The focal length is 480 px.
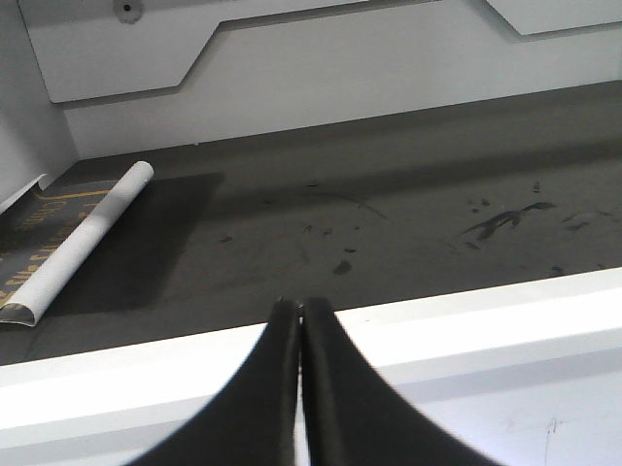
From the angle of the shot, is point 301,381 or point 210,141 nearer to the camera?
point 301,381

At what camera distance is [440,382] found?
0.354 m

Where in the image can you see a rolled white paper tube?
[88,238]

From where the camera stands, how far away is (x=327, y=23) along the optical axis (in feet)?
3.184

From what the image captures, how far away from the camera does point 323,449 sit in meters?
0.064

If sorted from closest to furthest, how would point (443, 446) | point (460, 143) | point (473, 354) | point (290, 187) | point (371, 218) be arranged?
point (443, 446) → point (473, 354) → point (371, 218) → point (290, 187) → point (460, 143)

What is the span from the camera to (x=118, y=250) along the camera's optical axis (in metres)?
0.592

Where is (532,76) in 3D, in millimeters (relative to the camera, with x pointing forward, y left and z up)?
(1061, -518, 310)

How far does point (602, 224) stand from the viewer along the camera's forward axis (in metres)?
0.498

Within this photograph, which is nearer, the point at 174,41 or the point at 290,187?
the point at 290,187

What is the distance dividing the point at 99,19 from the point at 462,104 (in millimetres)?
769

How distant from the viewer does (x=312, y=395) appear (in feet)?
0.281

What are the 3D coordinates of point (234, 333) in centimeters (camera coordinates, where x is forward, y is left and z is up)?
(37.5, 5.0, -9.3)

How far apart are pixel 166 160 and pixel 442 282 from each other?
67.7 cm

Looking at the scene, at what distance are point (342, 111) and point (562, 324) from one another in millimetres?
777

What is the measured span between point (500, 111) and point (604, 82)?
321 mm

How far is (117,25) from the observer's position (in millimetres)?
921

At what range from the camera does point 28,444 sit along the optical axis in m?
0.338
